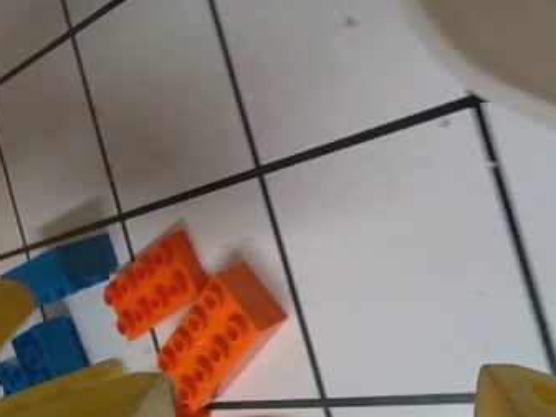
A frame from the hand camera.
Q1. Hey, how wide's the orange brick @ (162, 280)?
Options: 8.0 cm | 5.0 cm | 1.9 cm | 3.1 cm
A1. 3.1 cm

